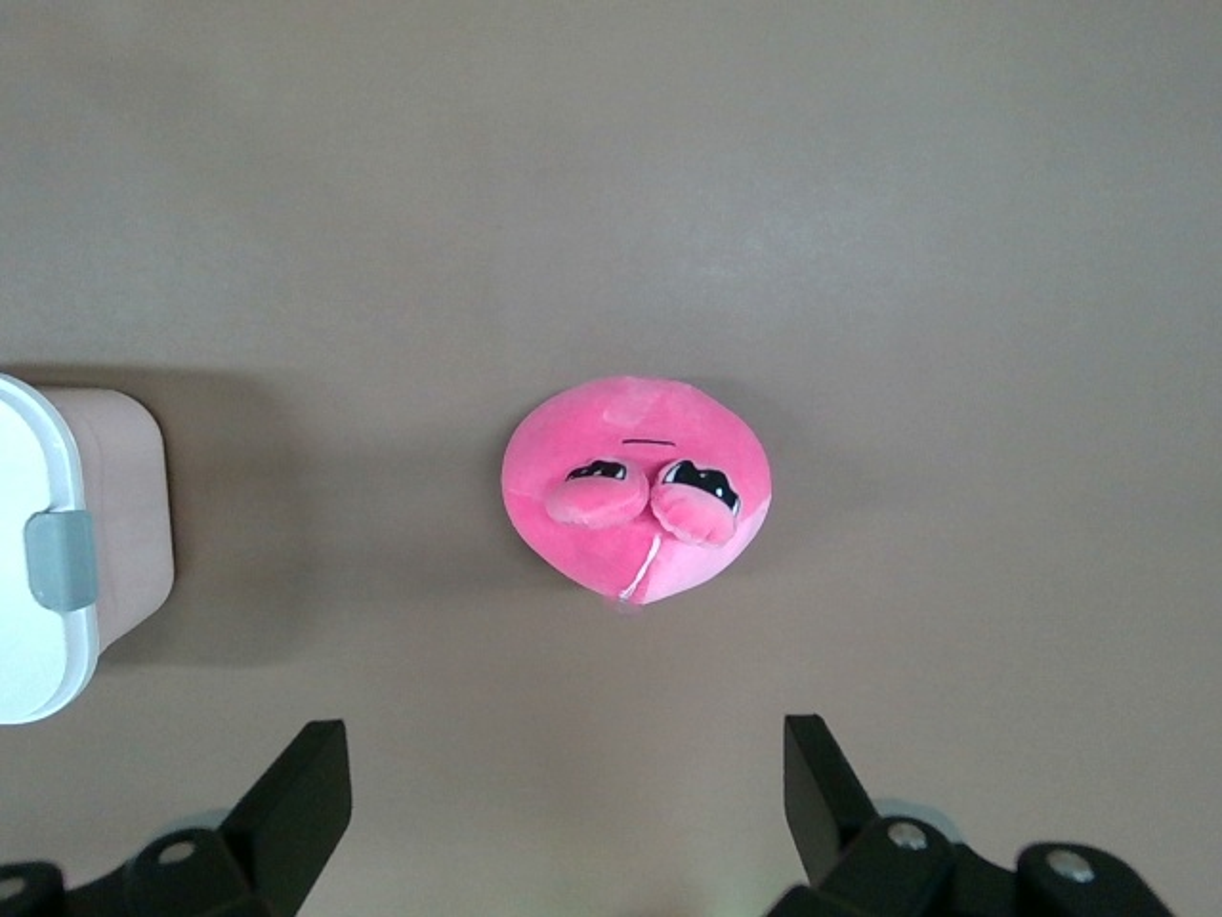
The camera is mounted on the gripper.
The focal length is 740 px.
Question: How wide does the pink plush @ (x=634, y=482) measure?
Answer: about 6.4 inches

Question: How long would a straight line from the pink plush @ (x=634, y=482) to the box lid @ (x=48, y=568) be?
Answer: about 15.0 inches

